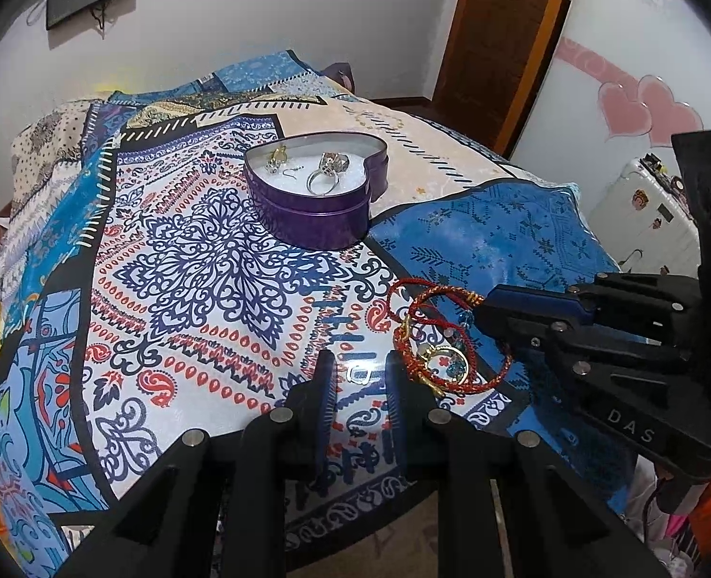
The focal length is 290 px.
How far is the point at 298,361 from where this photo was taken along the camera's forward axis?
12.0cm

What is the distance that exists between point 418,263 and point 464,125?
6.708 feet

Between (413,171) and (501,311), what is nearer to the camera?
(501,311)

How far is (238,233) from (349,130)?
0.170 meters

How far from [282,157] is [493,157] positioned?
0.215 meters

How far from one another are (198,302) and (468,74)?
6.925 ft

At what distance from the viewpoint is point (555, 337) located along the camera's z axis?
3.77 inches

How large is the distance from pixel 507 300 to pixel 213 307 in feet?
0.443

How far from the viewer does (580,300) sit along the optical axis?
11.4cm

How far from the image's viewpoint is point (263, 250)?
0.162m

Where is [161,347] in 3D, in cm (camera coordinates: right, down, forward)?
(-7.7, 2.3, 9.7)

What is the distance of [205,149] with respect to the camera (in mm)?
207

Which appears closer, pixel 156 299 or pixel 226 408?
pixel 226 408

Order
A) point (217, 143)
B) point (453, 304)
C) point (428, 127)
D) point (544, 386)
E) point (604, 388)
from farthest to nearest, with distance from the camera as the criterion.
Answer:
1. point (428, 127)
2. point (217, 143)
3. point (453, 304)
4. point (544, 386)
5. point (604, 388)

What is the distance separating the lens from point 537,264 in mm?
160

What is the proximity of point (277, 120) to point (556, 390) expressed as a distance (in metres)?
0.320

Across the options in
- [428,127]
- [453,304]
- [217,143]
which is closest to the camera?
[453,304]

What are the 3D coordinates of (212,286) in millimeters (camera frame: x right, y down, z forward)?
(-68, -1, 128)

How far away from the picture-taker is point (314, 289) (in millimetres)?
147

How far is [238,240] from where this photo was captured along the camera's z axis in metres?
0.158

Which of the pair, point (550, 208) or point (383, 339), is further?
point (550, 208)

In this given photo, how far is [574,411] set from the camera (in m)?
0.076

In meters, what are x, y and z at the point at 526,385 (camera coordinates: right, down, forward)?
(0.078, 0.044, 0.113)
